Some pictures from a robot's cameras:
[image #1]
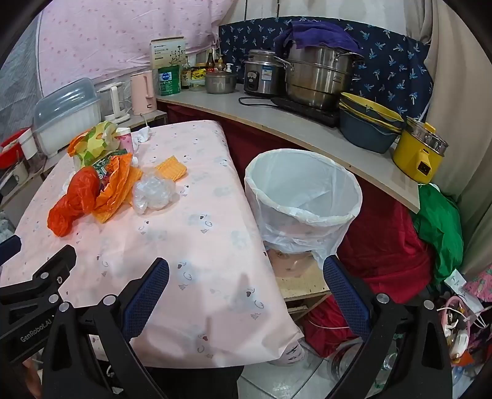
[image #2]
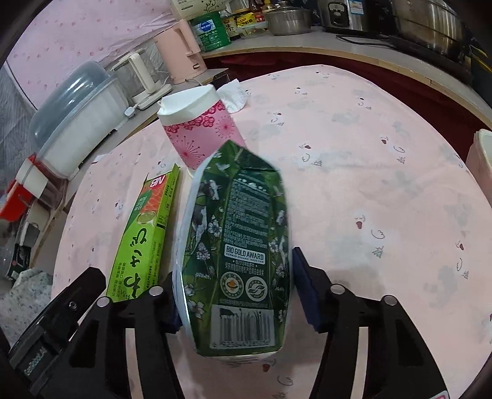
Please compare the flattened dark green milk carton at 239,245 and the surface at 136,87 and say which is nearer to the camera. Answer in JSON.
{"estimate": "flattened dark green milk carton at 239,245"}
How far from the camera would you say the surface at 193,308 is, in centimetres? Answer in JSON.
{"estimate_cm": 6.5}
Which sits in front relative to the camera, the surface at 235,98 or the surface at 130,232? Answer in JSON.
{"estimate": "surface at 130,232"}
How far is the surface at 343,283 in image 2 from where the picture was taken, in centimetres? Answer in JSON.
{"estimate_cm": 10.3}
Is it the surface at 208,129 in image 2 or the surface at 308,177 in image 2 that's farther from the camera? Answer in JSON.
{"estimate": "surface at 308,177 in image 2"}
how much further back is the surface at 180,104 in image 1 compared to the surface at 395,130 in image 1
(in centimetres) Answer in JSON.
{"estimate_cm": 35.9}
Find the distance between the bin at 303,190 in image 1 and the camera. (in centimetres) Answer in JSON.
{"estimate_cm": 51.7}
